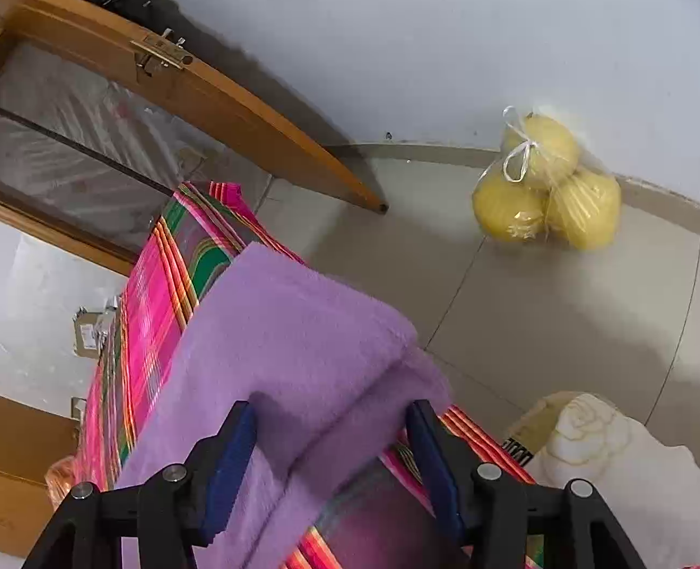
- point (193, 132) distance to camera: 62.1 inches
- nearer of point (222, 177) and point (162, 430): point (162, 430)
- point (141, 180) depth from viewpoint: 58.6 inches
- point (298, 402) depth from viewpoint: 4.2 inches
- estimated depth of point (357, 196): 46.1 inches
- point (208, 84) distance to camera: 28.1 inches
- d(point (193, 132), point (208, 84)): 41.1 inches
